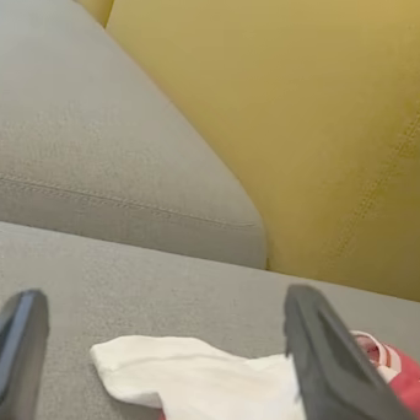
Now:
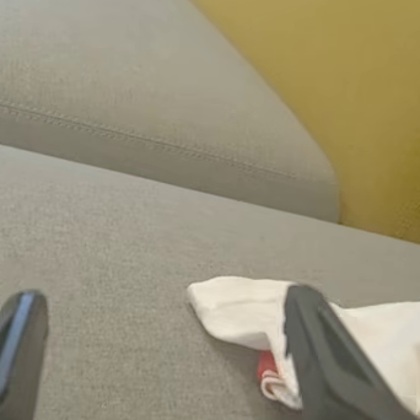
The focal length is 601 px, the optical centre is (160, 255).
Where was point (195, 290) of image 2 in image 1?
[98, 351]
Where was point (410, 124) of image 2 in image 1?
[327, 168]
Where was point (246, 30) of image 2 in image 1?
[176, 77]
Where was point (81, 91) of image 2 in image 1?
[4, 147]
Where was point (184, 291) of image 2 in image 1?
[88, 352]
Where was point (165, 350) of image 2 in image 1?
[63, 415]
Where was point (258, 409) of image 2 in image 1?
out of view
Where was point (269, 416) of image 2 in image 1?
out of view
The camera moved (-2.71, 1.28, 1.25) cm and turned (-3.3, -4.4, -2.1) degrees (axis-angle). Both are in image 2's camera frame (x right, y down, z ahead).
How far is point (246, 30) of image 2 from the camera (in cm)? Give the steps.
Same point in image 1: (176, 77)
Lens distortion: small
Without the rotation = (176, 77) rotated by (3.3, 4.4, 2.1) degrees = (230, 39)
Disparity in x = 230 - 246 = -16 px
Pixels from centre = 230 - 160 = 70 px
Depth = (focal length * move right - pixels from centre * move ahead) / disparity = (601 * (-2.71) - 70 * 1.25) / (-16) = (-1628.71 - 87.5) / (-16) = -1716.21 / (-16) = 107.3 cm
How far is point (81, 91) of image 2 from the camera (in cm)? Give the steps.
Same point in image 1: (4, 147)
Lens distortion: small
Without the rotation = (4, 147) rotated by (3.3, 4.4, 2.1) degrees = (55, 108)
Disparity in x = 55 - 81 = -26 px
Pixels from centre = 55 - 160 = -105 px
Depth = (focal length * move right - pixels from centre * move ahead) / disparity = (601 * (-2.71) - (-105) * 1.25) / (-26) = (-1628.71 - (-131.25)) / (-26) = -1497.46 / (-26) = 57.6 cm
